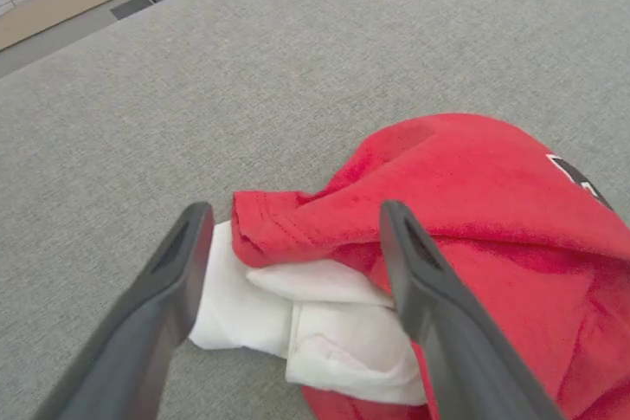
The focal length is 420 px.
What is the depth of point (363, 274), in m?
0.174
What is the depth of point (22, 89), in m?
0.262
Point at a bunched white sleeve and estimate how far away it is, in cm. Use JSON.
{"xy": [324, 330], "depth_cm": 16.7}
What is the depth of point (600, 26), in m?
0.313
